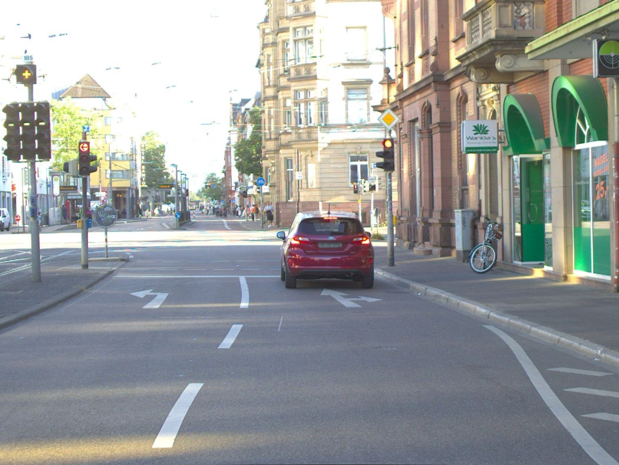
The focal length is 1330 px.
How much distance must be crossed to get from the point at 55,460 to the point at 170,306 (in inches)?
488

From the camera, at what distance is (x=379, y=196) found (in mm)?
73642

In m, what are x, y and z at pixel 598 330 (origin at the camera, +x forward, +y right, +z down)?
(15.67, 3.43, 1.15)

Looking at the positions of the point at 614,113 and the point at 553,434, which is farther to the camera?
the point at 614,113

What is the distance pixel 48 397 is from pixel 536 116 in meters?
16.3

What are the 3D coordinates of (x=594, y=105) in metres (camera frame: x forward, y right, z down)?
(21.48, 4.64, -2.05)

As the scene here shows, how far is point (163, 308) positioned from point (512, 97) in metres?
11.4

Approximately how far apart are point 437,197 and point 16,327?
2249cm

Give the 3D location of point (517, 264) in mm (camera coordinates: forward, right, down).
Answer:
(28050, 4420, 684)

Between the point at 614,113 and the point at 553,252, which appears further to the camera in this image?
the point at 553,252

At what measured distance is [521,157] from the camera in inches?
1100

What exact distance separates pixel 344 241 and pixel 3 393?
45.8 ft

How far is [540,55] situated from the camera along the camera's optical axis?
20.6 meters

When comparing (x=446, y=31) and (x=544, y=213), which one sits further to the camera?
(x=446, y=31)

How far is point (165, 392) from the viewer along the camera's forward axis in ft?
36.3

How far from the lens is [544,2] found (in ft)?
81.1

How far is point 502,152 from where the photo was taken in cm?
2806

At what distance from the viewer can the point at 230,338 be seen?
15879mm

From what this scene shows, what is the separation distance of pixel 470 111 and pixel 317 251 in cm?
1089

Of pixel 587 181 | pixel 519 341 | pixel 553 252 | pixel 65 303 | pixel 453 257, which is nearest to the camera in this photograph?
pixel 519 341

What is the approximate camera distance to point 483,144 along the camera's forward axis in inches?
1106

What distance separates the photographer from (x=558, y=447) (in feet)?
28.0

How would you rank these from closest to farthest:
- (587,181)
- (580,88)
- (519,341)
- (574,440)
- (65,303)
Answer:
(574,440) → (519,341) → (65,303) → (580,88) → (587,181)
